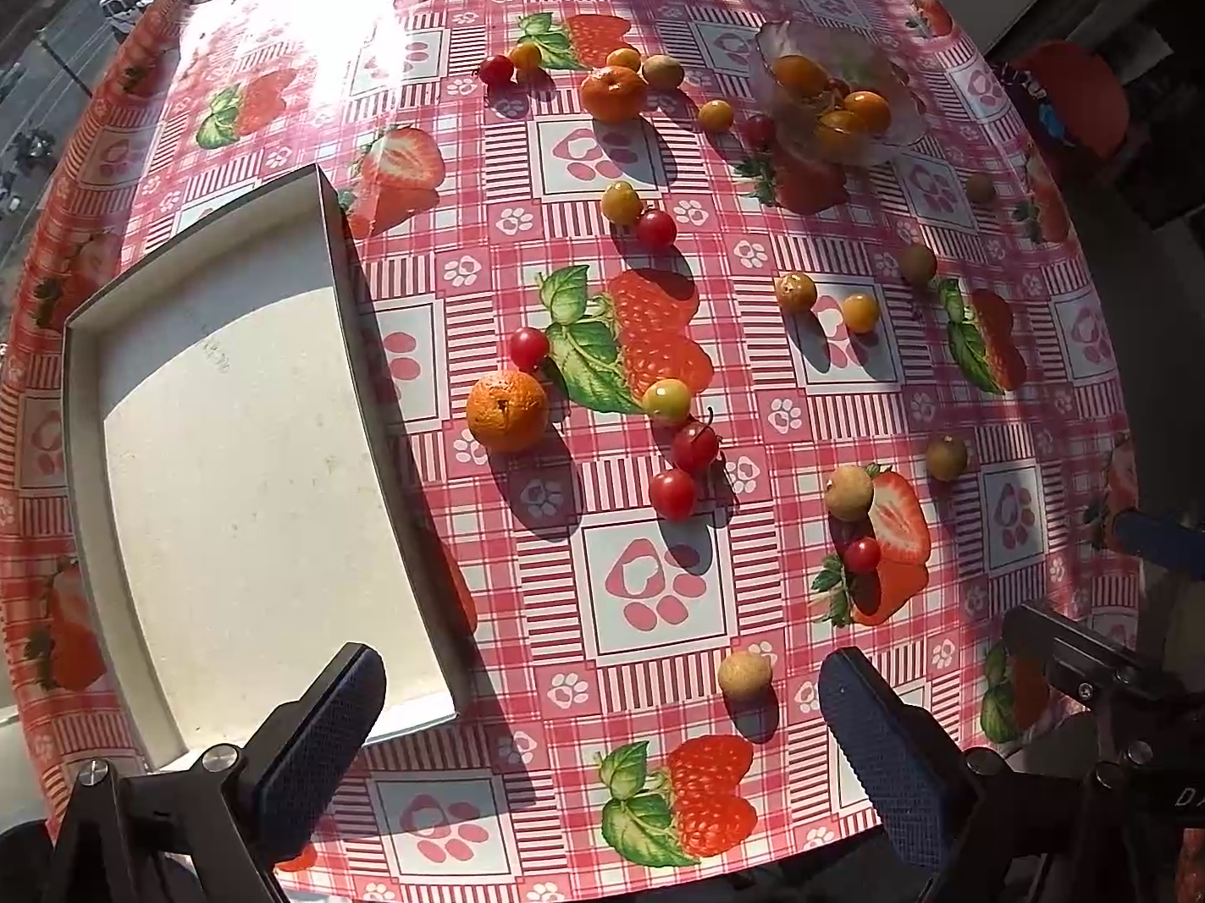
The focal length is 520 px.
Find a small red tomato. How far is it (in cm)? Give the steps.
Position in the image: (671, 490)
Edges: (672, 468), (672, 521)
Size in pixels = 521 - 468 = 53 px
True size ≈ 2.4 cm
Distance from the camera = focal length · true size / size in pixels = 520 · 2.4 / 53 = 23.5 cm
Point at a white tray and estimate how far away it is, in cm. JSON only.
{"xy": [243, 525], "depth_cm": 22.5}
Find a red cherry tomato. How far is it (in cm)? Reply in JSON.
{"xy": [530, 345], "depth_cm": 23.0}
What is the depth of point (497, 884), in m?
0.223
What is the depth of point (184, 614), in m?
0.219
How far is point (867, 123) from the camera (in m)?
0.248
